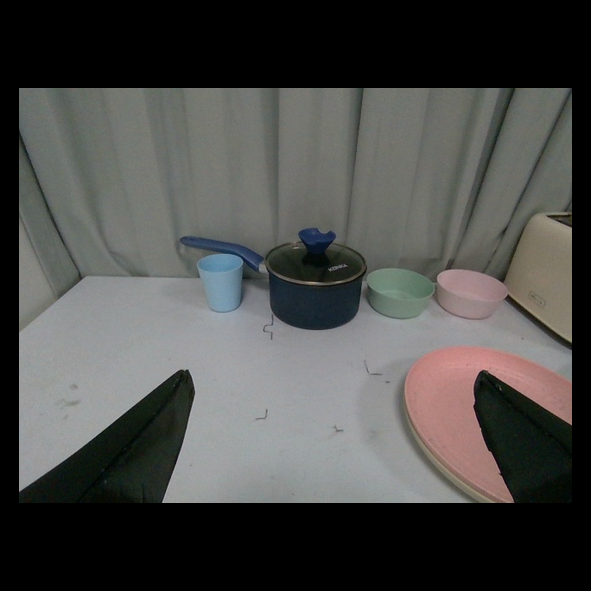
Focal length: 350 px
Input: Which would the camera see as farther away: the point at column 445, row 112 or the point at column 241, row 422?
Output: the point at column 445, row 112
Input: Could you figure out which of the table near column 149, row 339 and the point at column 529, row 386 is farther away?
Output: the table near column 149, row 339
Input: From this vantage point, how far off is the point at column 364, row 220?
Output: 61.6 centimetres
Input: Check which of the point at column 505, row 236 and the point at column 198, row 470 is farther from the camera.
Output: the point at column 505, row 236
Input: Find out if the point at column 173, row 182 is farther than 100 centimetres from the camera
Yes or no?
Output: no
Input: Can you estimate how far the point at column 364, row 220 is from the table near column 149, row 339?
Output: 41.4 centimetres
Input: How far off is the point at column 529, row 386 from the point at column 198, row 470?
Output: 41.6 centimetres
